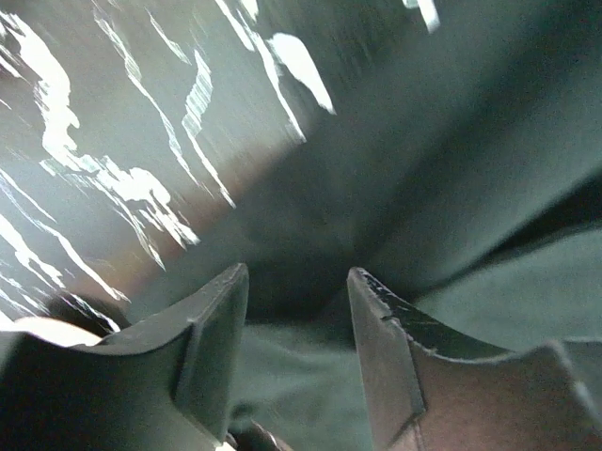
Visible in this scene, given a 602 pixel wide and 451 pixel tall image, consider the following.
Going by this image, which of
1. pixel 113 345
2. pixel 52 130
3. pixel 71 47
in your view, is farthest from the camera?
pixel 52 130

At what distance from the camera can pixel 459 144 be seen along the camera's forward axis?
130 mm

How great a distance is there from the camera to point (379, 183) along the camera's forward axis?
147 millimetres

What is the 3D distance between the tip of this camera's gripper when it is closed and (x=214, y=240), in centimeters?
6.2

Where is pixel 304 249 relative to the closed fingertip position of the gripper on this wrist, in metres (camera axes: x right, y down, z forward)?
(0.003, -0.009, 0.027)

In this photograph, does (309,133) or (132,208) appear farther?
(132,208)

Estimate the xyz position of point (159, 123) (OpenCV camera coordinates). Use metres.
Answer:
(-0.064, -0.047, 0.163)

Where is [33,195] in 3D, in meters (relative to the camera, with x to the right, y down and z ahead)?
(-0.162, -0.020, 0.218)

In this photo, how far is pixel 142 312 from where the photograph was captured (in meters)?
0.25

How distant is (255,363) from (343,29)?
0.19 metres

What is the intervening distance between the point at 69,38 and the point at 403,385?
0.602 feet

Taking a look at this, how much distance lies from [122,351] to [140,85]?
132 mm

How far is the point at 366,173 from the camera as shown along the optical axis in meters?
0.15

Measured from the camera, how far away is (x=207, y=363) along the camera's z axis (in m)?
0.09

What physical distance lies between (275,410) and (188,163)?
0.18m

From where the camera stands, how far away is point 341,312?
19.0 centimetres

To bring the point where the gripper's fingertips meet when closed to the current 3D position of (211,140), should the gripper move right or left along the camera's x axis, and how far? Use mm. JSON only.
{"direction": "left", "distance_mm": 38}

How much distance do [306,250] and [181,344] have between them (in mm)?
108

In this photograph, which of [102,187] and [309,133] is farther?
[102,187]

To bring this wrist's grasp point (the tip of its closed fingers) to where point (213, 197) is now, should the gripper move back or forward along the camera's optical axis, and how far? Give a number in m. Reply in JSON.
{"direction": "forward", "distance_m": 0.028}

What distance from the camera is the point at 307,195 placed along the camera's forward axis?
0.16 metres

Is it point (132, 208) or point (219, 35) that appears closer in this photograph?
point (219, 35)

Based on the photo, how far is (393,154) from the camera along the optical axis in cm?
13.9

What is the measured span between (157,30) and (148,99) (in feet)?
0.10

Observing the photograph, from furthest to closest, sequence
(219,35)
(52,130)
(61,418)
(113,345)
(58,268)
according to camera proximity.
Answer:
(58,268) > (52,130) > (219,35) > (113,345) > (61,418)

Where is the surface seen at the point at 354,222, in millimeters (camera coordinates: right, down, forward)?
(22, -3, 160)

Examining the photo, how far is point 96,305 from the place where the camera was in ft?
0.86
